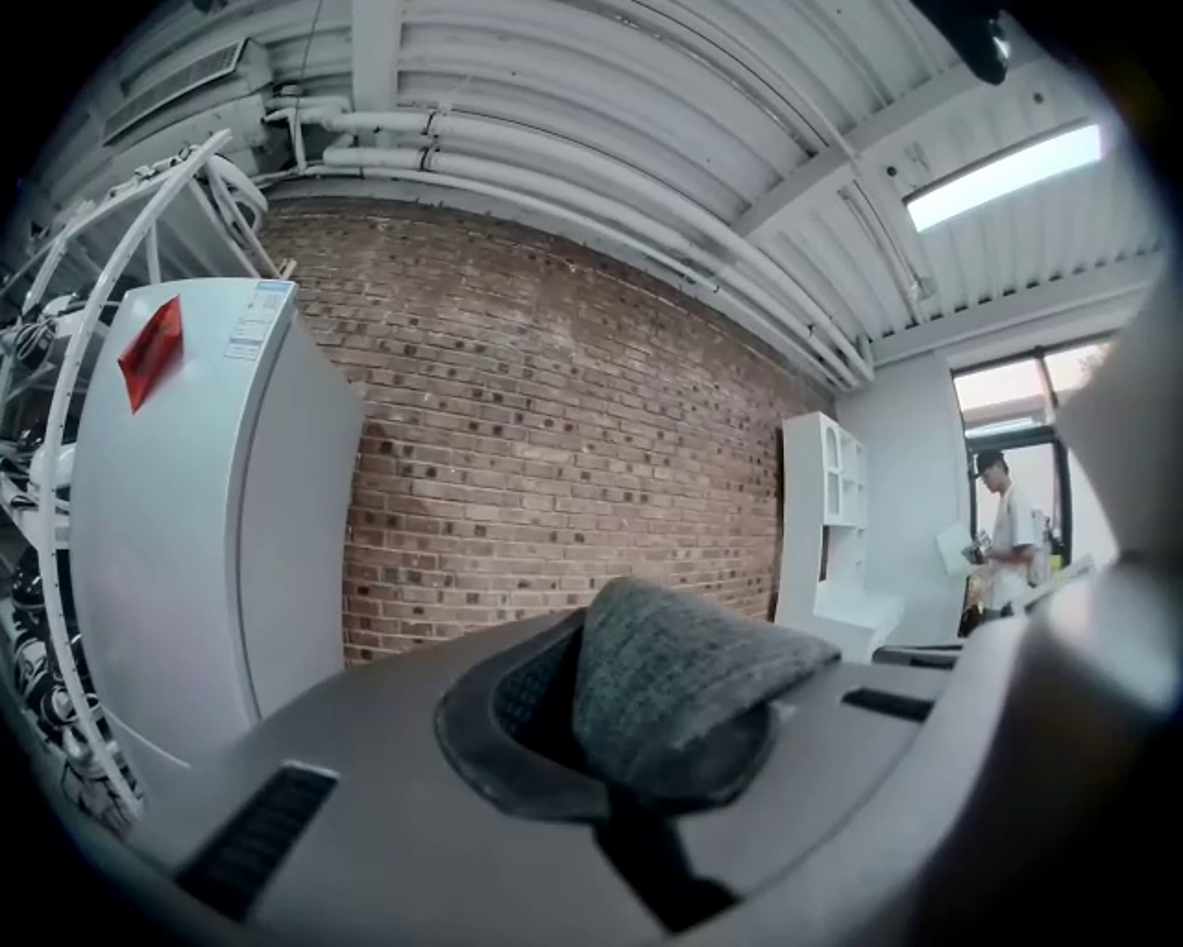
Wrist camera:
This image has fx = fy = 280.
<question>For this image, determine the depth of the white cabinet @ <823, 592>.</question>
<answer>1.450 m</answer>
